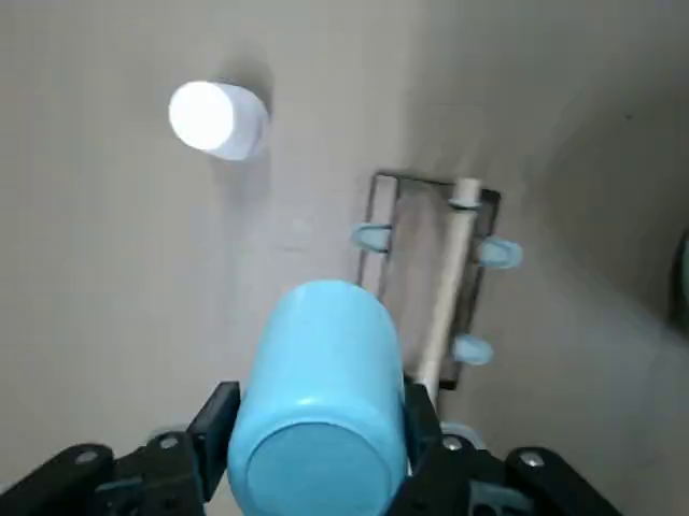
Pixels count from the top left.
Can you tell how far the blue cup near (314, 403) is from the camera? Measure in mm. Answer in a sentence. The blue cup near (314, 403) lies at roughly 123 millimetres from the camera.
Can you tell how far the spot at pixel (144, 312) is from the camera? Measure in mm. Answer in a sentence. The spot at pixel (144, 312) lies at roughly 496 millimetres from the camera.
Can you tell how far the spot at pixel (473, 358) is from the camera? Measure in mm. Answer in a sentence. The spot at pixel (473, 358) lies at roughly 305 millimetres from the camera.
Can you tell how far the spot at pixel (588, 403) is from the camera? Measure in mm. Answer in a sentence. The spot at pixel (588, 403) lies at roughly 476 millimetres from the camera.
